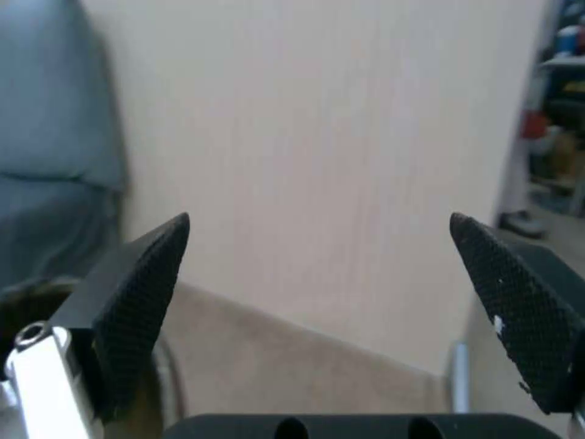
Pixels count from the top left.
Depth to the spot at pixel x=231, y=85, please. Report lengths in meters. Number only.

0.828

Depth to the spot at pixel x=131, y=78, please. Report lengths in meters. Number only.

0.940

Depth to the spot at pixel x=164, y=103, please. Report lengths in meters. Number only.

0.927

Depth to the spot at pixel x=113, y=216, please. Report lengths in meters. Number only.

1.145

